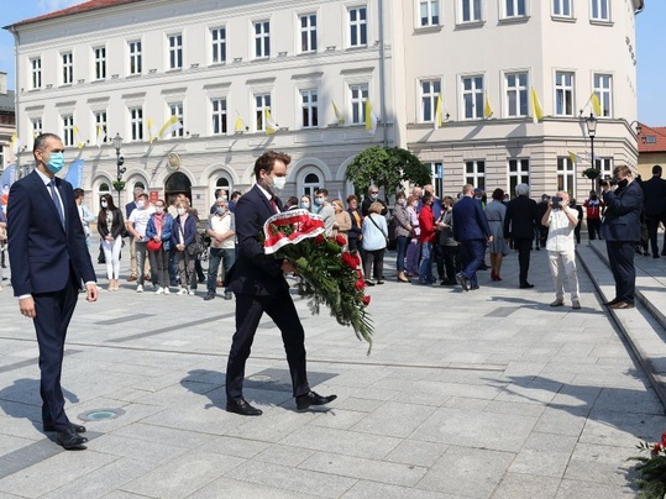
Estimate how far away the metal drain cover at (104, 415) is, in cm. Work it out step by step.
Edges: (78, 417), (124, 412)
Real size ≈ 34.4 cm
Size in the image = √((124 − 78)² + (417 − 412)²) = 46 px
Focal length ≈ 790 px
Distance = focal length × real size / size in the image = 790 × 34.4 / 46 = 590.8 cm
